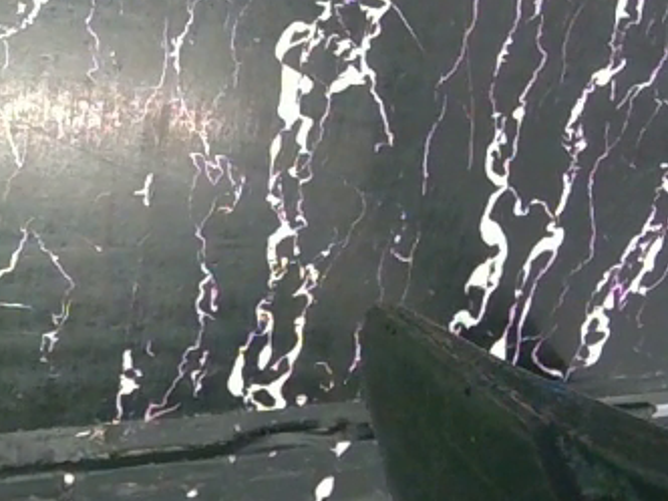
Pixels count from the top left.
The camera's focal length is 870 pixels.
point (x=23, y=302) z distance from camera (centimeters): 39.4
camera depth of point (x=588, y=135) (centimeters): 53.9
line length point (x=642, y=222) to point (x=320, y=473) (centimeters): 25.2
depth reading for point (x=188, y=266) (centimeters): 43.5
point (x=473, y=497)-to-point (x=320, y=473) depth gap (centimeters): 43.7
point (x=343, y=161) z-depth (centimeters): 45.8
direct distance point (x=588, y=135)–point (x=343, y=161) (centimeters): 16.0
